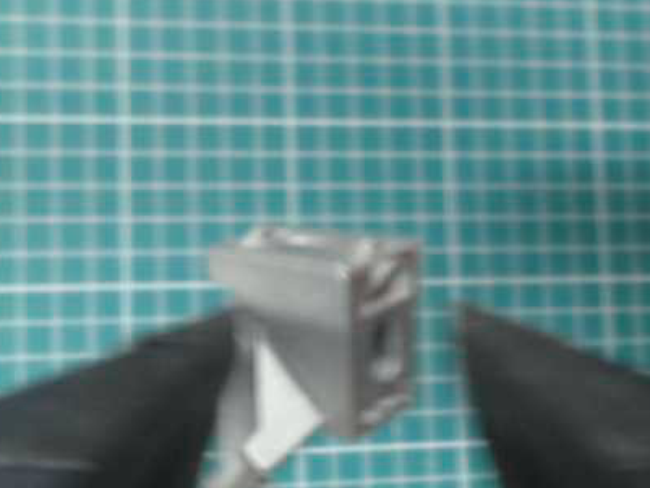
Query: is the point at (x=31, y=326) further away than 120 mm from cam
Result: yes
Query: Range to the point near (x=331, y=320)? Tell me briefly.
Result: It's 133 mm away.
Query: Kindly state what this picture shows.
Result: The picture shows a grey, block-like object between two dark gripper fingers, against a teal surface with white grid lines.
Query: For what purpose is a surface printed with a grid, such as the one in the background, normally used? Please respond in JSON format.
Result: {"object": "cutting mat", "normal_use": "protecting a work surface and guiding straight, measured cuts"}
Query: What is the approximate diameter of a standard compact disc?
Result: A standard compact disc is 12 centimetres in diameter.
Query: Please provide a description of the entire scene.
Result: A small, grey, metallic-looking object with a block-like shape is positioned between two dark gripper fingers that enter from the lower left and lower right. Behind it is a teal surface marked with a grid of white lines. The image is somewhat blurred.
